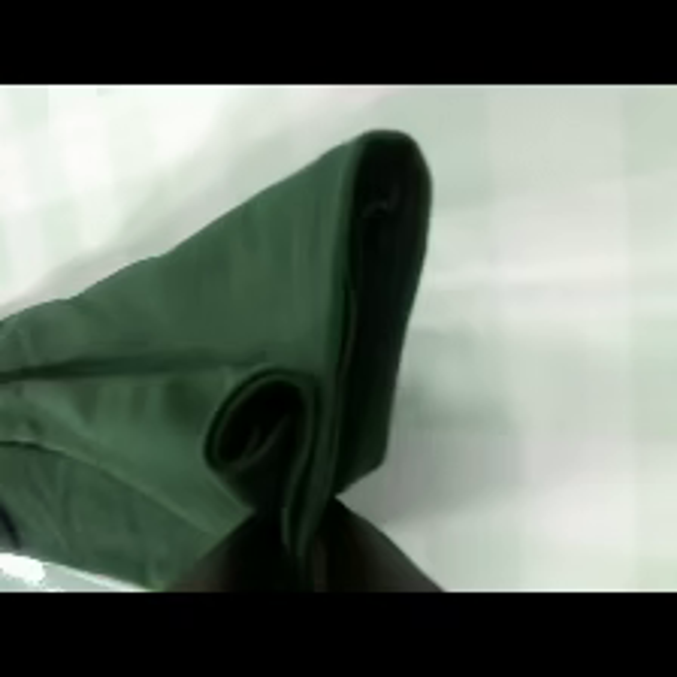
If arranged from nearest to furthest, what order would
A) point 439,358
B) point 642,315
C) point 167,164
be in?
point 642,315 < point 439,358 < point 167,164

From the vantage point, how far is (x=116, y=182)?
0.34 m

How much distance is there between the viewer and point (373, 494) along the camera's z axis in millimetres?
291

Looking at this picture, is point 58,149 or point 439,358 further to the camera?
point 58,149

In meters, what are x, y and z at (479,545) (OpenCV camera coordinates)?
(0.071, 0.065, 0.265)

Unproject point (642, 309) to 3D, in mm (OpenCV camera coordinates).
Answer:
(103, -20, 205)

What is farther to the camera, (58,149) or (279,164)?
(58,149)

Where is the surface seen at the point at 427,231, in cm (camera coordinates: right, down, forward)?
(4.6, -5.0, 23.6)

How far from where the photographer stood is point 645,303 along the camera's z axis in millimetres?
203

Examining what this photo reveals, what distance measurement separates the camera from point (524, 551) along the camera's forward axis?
25.4 centimetres

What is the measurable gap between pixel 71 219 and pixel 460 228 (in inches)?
8.96

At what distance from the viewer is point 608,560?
23.4 centimetres

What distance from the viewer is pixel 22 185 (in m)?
0.39

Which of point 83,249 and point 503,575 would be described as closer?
point 503,575

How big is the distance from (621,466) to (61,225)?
11.89 inches

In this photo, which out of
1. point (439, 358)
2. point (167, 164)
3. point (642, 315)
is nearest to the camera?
point (642, 315)

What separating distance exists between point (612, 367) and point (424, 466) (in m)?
0.08

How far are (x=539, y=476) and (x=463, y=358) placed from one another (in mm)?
49

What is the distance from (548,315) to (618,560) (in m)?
0.09

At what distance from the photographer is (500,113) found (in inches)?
8.33

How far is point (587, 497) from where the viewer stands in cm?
23.2

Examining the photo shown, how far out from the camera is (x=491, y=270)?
0.756ft

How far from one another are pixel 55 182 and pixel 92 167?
0.04 m
